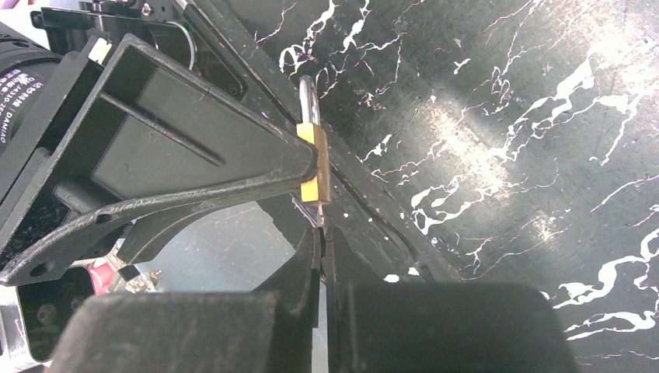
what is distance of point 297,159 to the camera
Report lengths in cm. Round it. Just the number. 12
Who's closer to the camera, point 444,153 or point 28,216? point 28,216
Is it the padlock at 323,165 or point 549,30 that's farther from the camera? point 549,30
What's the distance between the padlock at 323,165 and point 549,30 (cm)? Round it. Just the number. 23
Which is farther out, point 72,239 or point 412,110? point 412,110
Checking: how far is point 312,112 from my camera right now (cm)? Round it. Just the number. 14
